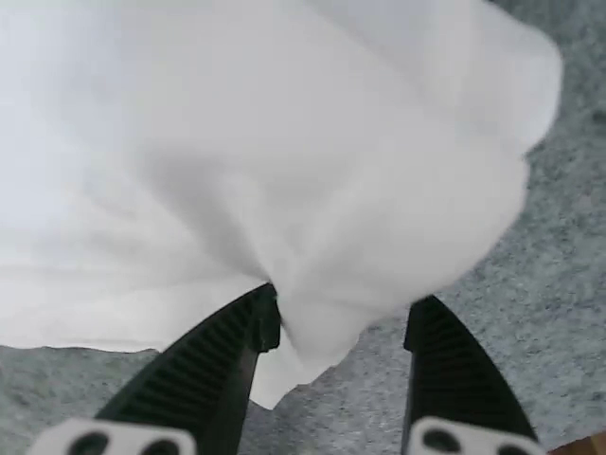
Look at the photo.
<question>Checking: how far is the surface at (580, 299) from my camera right now?</question>
<answer>The surface at (580, 299) lies at roughly 0.162 m from the camera.</answer>
<question>What is the true 3D distance from the surface at (490, 291) to the surface at (319, 403)?</question>
<answer>Straight-line distance, the surface at (490, 291) to the surface at (319, 403): 0.104 m.</answer>
<question>Along the viewing direction, how far away is the surface at (557, 201)?</question>
<answer>The surface at (557, 201) sits 0.143 m from the camera.</answer>
<question>What's the depth of the surface at (279, 409) in this frame?</question>
<answer>Judging by eye, the surface at (279, 409) is 0.223 m from the camera.</answer>
<question>What's the camera's distance to the surface at (519, 422)?</question>
<answer>Relative to the camera, the surface at (519, 422) sits at a depth of 0.078 m.</answer>
<question>The surface at (580, 299) from the surface at (519, 422), distance?</question>
<answer>Measured in 3D, the distance from the surface at (580, 299) to the surface at (519, 422) is 0.107 m.</answer>
<question>How far do you reckon the surface at (273, 334) is from the surface at (557, 201)?</question>
<answer>Straight-line distance, the surface at (273, 334) to the surface at (557, 201): 0.103 m.</answer>
